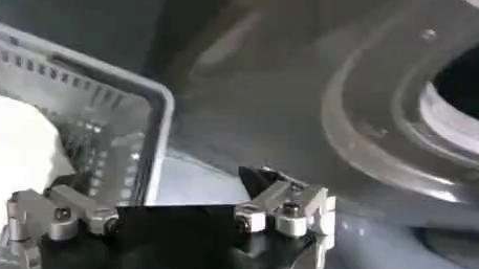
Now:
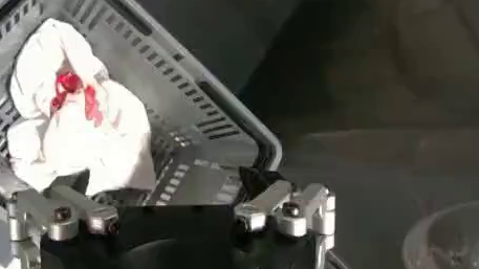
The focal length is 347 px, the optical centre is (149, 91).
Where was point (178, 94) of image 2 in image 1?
[52, 82]
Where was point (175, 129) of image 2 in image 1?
[77, 118]
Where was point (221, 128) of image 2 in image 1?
[108, 97]
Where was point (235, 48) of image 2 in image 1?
[127, 12]
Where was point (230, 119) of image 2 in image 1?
[106, 85]
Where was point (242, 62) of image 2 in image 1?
[140, 23]
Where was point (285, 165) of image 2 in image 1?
[194, 110]
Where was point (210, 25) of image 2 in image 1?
out of view
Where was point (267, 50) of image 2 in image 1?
[163, 2]
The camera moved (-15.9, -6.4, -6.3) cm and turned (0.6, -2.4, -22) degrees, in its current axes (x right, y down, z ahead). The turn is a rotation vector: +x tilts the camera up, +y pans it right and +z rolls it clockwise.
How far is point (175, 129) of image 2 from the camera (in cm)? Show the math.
Same point in image 1: (77, 118)
Lens distortion: small
Corrected for the turn = (77, 118) rotated by (-0.6, 2.4, 22) degrees = (86, 95)
Shift in x = 86 - 175 = -89 px
Pixels from centre = 86 - 149 = -63 px
Depth = (focal length * move right - pixels from centre * move ahead) / shift = (347 * (-15.9) - (-63) * (-6.3)) / (-89) = (-5517.3 - 396.9) / (-89) = -5914.2 / (-89) = 66.5 cm
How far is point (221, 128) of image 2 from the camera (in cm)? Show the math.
Same point in image 1: (108, 97)
Lens distortion: small
Corrected for the turn = (108, 97) rotated by (-0.6, 2.4, 22) degrees = (122, 88)
Shift in x = 122 - 221 = -99 px
Pixels from centre = 122 - 149 = -27 px
Depth = (focal length * move right - pixels from centre * move ahead) / shift = (347 * (-15.9) - (-27) * (-6.3)) / (-99) = (-5517.3 - 170.1) / (-99) = -5687.4 / (-99) = 57.4 cm
